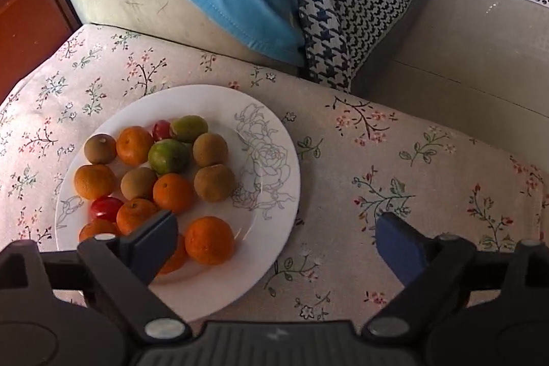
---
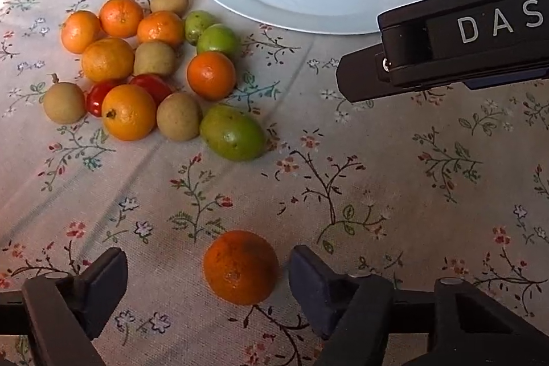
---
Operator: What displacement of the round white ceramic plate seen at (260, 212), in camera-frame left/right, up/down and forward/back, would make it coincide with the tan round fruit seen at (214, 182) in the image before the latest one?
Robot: left 0.031 m, up 0.020 m, forward 0.002 m
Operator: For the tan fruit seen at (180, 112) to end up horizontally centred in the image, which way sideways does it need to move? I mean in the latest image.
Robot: right
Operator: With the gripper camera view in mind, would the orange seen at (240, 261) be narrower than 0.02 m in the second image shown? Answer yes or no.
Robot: no
